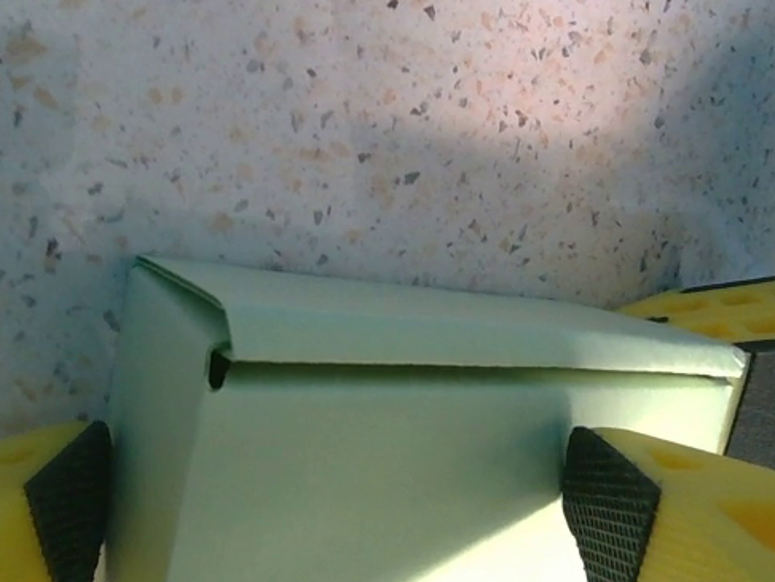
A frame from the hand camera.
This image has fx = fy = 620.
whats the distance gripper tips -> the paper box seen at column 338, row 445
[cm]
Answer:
1.9
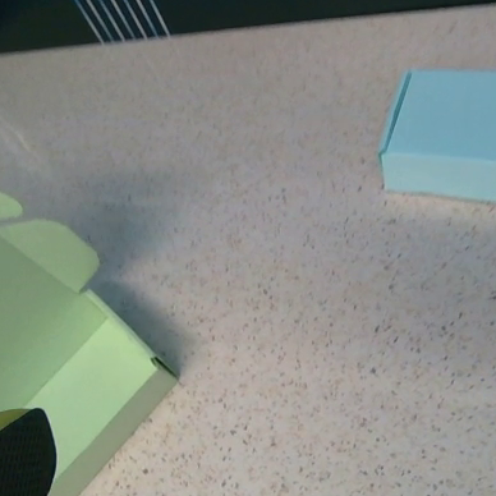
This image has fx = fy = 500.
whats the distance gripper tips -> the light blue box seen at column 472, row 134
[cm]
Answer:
35.2
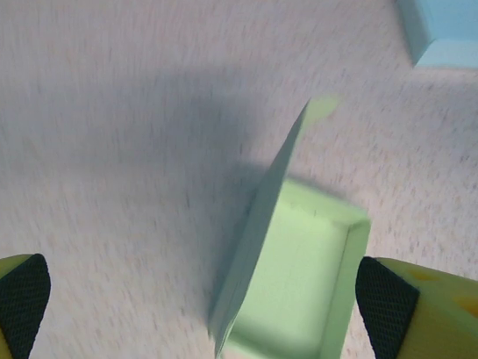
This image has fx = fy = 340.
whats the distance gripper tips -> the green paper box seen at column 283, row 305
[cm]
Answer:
27.1
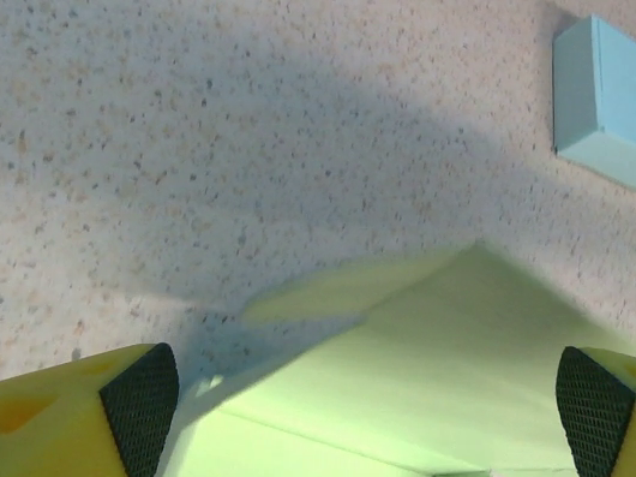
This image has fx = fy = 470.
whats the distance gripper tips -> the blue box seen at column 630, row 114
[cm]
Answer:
34.9
